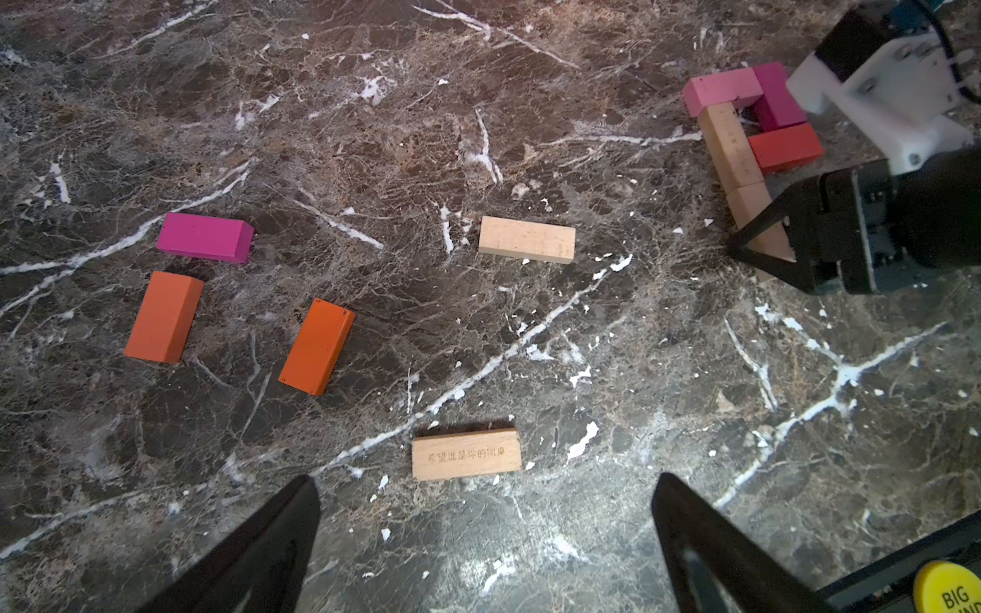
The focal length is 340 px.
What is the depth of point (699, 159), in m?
0.307
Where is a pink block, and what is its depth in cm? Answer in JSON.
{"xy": [721, 91], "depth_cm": 30.5}
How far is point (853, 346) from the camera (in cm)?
27.4
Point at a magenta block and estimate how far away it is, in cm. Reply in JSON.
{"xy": [205, 237], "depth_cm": 26.2}
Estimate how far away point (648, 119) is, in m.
0.314
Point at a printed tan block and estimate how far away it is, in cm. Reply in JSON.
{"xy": [466, 454], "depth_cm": 23.6}
